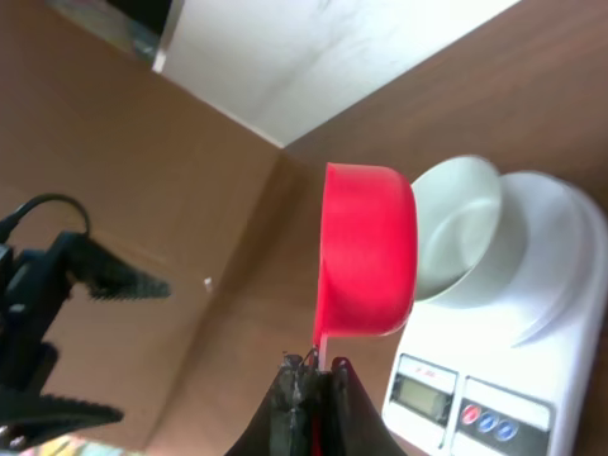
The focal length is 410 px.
Question: which one is more distant pixel (x=69, y=42) or pixel (x=93, y=252)
Answer: pixel (x=69, y=42)

Question: Could you tell me how far apart pixel (x=43, y=90) and pixel (x=447, y=141) really are, in inches?
Answer: 34.5

Question: Which object lies further away from the lens, pixel (x=522, y=378) or pixel (x=43, y=90)?
Answer: pixel (x=43, y=90)

Question: is the camera less than 12 inches away from pixel (x=447, y=141)
Answer yes or no.
Answer: no

